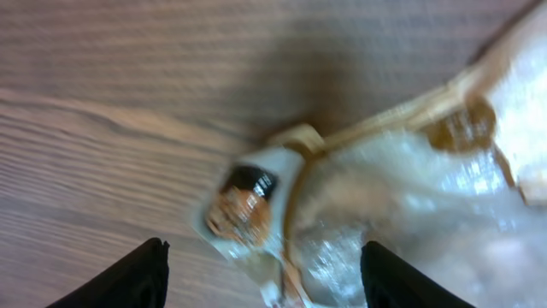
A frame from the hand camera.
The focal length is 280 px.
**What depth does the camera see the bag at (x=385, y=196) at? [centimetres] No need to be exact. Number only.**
12

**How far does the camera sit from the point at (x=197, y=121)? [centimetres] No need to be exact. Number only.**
14

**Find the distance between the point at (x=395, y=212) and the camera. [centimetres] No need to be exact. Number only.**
13

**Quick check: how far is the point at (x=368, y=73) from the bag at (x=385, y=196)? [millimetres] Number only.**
55

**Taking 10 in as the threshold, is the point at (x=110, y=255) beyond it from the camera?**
No.

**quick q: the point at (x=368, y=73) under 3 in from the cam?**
No.

